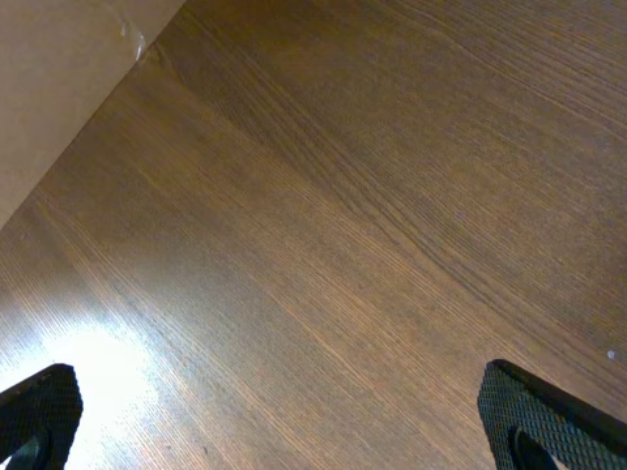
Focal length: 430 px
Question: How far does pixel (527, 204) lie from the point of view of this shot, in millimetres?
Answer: 344 mm.

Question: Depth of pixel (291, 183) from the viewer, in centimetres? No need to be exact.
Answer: 39 cm.

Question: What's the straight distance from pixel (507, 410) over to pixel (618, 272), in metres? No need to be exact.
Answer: 0.30 m.

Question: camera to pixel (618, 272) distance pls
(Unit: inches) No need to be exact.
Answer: 13 in.

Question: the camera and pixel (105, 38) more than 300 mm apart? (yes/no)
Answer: Yes.

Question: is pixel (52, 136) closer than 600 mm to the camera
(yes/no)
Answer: Yes.

